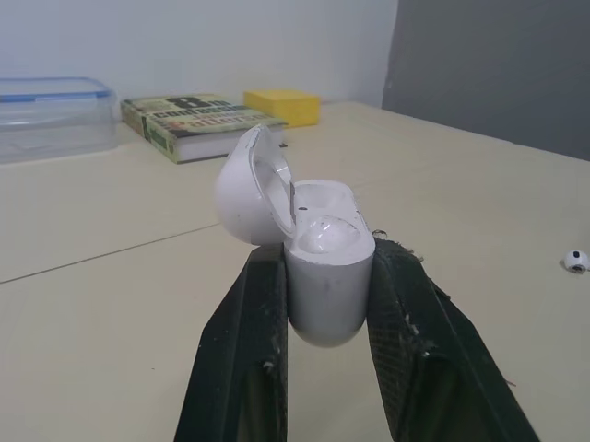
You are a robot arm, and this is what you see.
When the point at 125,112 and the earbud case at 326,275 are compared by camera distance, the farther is the point at 125,112.
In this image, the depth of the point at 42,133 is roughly 41.9cm.
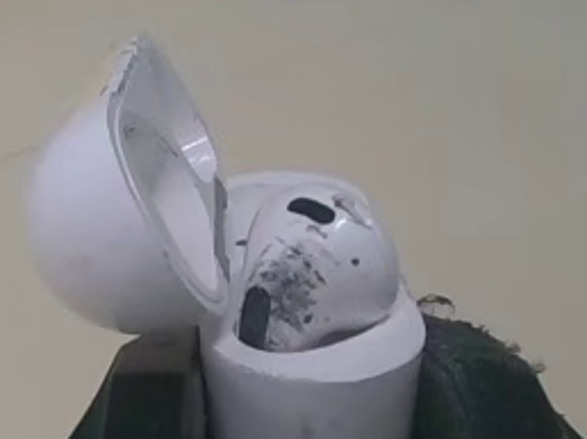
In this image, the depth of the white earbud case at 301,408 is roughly 7.2cm.
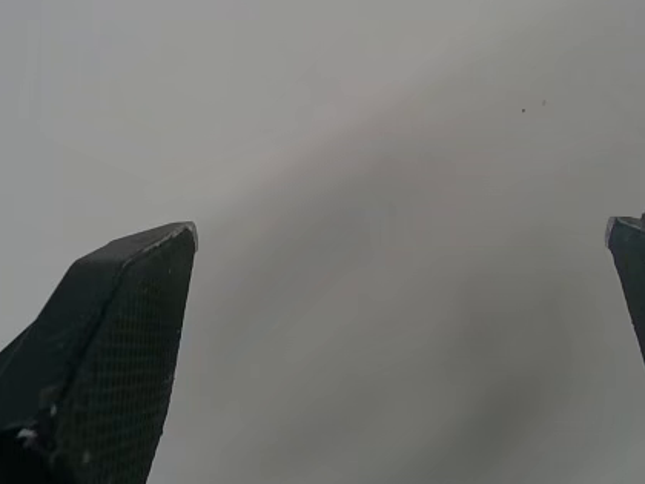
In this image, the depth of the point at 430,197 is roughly 14.6cm.
